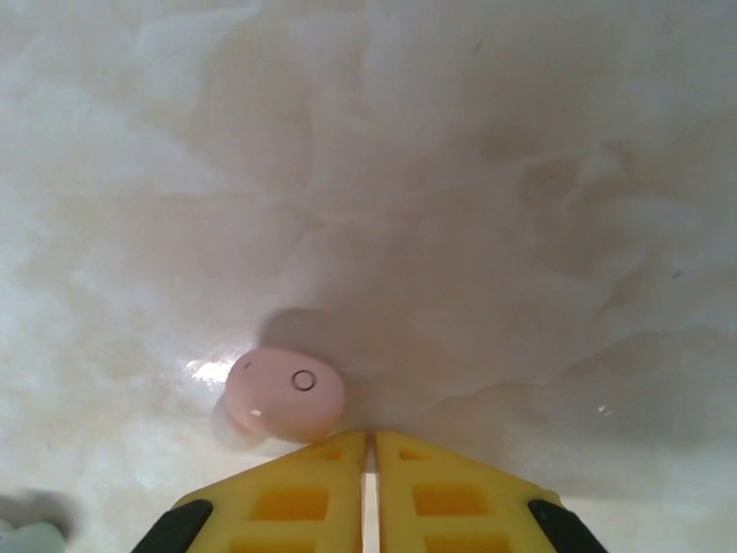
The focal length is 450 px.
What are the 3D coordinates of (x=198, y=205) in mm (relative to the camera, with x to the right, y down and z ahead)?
(-31, -14, 81)

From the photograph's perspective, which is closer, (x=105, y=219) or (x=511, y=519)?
(x=511, y=519)

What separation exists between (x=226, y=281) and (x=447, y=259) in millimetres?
41

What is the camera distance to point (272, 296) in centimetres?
8.5

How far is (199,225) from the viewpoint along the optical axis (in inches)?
3.25

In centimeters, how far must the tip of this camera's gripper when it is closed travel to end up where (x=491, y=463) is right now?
2.4

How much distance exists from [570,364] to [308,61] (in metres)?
0.07

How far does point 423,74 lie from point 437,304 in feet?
0.12

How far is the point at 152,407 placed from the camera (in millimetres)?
97

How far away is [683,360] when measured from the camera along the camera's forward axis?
7.8 cm

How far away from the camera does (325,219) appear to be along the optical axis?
0.08 m

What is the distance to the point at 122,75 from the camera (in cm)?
7.6

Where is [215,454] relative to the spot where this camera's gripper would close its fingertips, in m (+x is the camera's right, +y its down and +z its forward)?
(-0.034, 0.003, 0.005)

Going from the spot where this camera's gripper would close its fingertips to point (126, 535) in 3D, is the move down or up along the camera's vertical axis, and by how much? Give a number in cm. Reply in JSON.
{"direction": "down", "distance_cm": 2.7}

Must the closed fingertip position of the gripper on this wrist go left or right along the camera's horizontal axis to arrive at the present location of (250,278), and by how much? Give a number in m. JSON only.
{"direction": "left", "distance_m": 0.023}

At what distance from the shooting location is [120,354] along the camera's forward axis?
9.4cm

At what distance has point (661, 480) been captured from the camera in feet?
0.28

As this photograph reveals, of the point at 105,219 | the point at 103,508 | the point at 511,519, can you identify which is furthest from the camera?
the point at 103,508

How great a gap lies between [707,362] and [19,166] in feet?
0.42

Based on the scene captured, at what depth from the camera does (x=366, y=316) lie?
8.4 centimetres

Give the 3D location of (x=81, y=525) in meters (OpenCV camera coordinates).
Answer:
(-0.071, 0.061, 0.111)

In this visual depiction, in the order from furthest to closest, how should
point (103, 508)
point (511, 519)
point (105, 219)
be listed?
1. point (103, 508)
2. point (105, 219)
3. point (511, 519)

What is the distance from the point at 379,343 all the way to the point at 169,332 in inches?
1.66

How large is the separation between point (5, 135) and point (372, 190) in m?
0.07

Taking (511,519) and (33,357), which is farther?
(33,357)

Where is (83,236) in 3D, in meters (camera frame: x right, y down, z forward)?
(-0.055, -0.009, 0.087)
